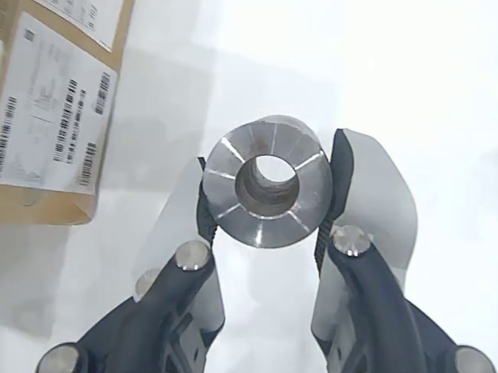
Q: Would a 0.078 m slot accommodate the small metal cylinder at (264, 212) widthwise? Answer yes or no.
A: Yes.
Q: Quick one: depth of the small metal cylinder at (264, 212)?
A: Around 10.4 cm.
